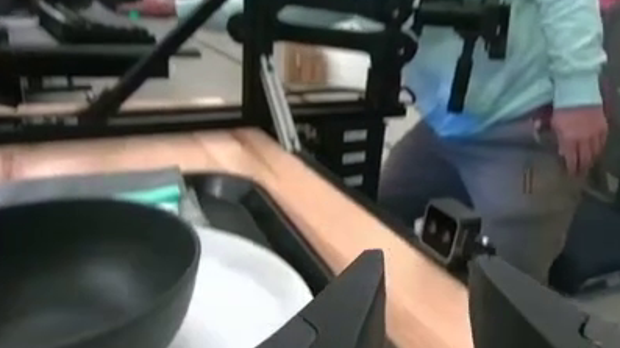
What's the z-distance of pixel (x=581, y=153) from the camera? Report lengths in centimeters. 72.6 cm
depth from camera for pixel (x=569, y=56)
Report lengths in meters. 0.706 m
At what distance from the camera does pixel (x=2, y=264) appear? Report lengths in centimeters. 32.5 cm
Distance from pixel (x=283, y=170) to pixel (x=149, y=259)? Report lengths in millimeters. 324 mm
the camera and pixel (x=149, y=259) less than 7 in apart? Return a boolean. false
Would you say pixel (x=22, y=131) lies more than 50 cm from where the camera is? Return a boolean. true
